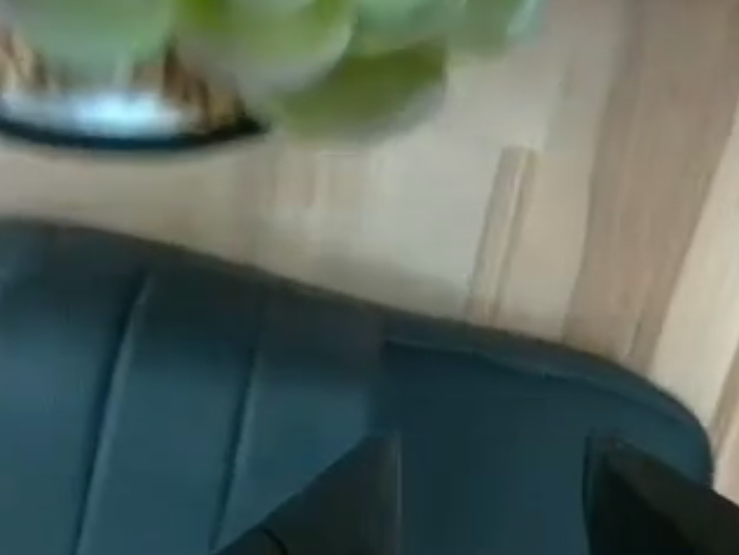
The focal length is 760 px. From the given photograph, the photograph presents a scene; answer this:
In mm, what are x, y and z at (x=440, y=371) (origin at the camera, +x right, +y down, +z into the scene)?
(17, 22, 176)

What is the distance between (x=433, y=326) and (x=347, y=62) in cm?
9.2

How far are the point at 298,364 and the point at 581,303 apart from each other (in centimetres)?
10.6

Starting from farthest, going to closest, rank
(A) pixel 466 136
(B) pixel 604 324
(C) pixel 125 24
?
(B) pixel 604 324
(A) pixel 466 136
(C) pixel 125 24

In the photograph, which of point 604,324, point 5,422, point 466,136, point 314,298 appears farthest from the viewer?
point 604,324

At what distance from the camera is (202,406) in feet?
0.429

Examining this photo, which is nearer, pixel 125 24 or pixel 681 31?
pixel 125 24

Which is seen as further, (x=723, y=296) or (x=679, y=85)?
(x=723, y=296)

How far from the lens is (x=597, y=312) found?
8.52 inches

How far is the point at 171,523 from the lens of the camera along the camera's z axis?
13.1 centimetres

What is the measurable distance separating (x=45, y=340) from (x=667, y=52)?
162 mm

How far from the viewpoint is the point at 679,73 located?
0.199 metres

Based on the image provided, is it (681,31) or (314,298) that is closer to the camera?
(314,298)

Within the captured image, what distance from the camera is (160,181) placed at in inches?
6.68

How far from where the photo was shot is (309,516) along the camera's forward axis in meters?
0.076

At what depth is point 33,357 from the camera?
5.06 inches

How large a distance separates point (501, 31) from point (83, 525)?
103mm

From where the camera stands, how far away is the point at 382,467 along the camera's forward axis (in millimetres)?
91

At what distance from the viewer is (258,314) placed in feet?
0.480

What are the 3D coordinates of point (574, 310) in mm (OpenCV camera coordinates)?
(59, 9, 214)

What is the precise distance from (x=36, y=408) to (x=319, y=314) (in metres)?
0.054

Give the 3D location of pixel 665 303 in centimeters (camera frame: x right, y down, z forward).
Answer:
(9.0, 0.8, 22.3)

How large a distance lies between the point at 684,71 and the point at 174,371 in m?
0.153
